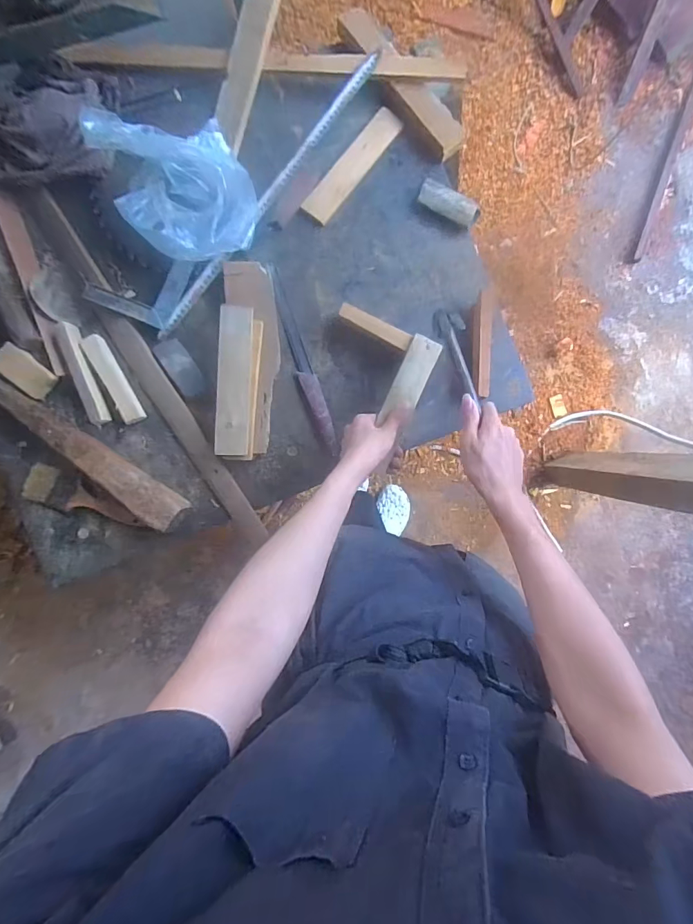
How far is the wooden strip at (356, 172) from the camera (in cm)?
74.3
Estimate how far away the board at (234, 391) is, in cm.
67.0
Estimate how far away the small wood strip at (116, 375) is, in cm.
68.9
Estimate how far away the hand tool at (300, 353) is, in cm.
72.2
